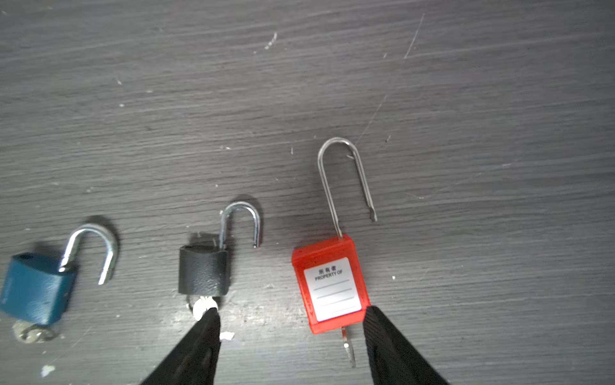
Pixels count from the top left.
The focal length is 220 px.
Query: Copying the photo's arrangement of the red padlock near (x=332, y=283) and the black padlock near (x=204, y=272) onto a shelf, which side would the black padlock near (x=204, y=272) occupy, right or left?
Result: left
Query: To stack the red padlock near (x=332, y=283) on top of the black padlock near (x=204, y=272), which way across the picture must the red padlock near (x=332, y=283) be moved, right or left?
Result: left
